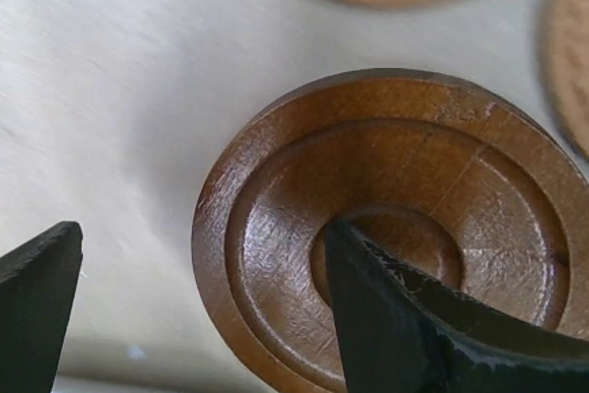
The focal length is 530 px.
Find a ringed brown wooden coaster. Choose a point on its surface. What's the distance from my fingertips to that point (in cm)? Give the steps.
Where the fingertips would meet: at (201, 235), depth ≈ 14.8 cm
Ringed brown wooden coaster: at (440, 169), depth ≈ 12.9 cm
Forward = object depth − fingertip depth = 12.9 − 14.8 = -1.9 cm
Right of the fingertips ≈ 5.9 cm
Down from the fingertips ≈ -1.9 cm
Straight-line distance = √(forward² + right² + down²) = √((-1.9)² + 5.9² + (-1.9)²) = 6.5 cm
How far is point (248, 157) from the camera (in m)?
0.14
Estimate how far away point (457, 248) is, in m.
0.13
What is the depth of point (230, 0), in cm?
14.1
